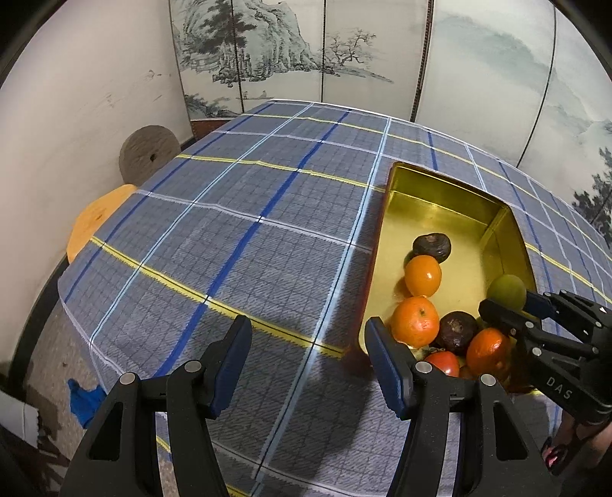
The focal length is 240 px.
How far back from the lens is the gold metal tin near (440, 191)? Measured from the camera, the gold metal tin near (440, 191) is 25.9 cm away.
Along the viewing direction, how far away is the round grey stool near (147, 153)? The distance between the camera and the round grey stool near (147, 153) comes out to 110.9 cm.
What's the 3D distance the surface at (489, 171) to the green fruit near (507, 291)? The green fruit near (507, 291) lies at a distance from the surface at (489, 171) of about 40.3 cm.
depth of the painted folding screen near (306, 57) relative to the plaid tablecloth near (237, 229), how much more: Depth-wise, the painted folding screen near (306, 57) exceeds the plaid tablecloth near (237, 229) by 56.7 cm.
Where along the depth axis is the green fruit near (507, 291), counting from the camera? Measured from the camera, the green fruit near (507, 291) is 13.0 cm away.
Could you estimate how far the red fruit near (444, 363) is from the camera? From the viewpoint of this photo, the red fruit near (444, 363) is 13.7 cm away.
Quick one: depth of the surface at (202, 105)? The surface at (202, 105) is at a depth of 120.5 cm.
